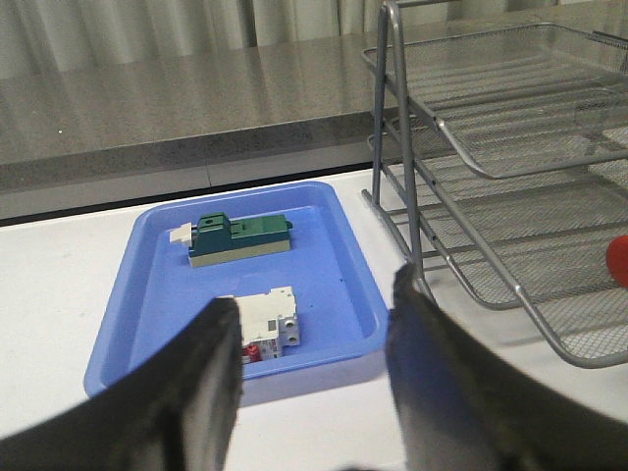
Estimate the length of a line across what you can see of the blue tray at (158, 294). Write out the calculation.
Actual size ≈ 26.3 cm
Edge pixels: (107, 307), (366, 265)
Size in pixels = √((366 − 107)² + (307 − 265)²) = 262 px
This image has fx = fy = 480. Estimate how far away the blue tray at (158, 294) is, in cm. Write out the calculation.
Distance = focal length × actual size ÷ size in pixels = 480 × 26.3 ÷ 262 = 48.2 cm
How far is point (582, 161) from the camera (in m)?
0.361
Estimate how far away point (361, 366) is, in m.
0.412
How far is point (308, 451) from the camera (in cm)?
35.9
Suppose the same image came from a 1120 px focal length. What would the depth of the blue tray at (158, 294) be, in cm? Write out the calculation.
Distance = focal length × actual size ÷ size in pixels = 1120 × 26.3 ÷ 262 = 112.4 cm
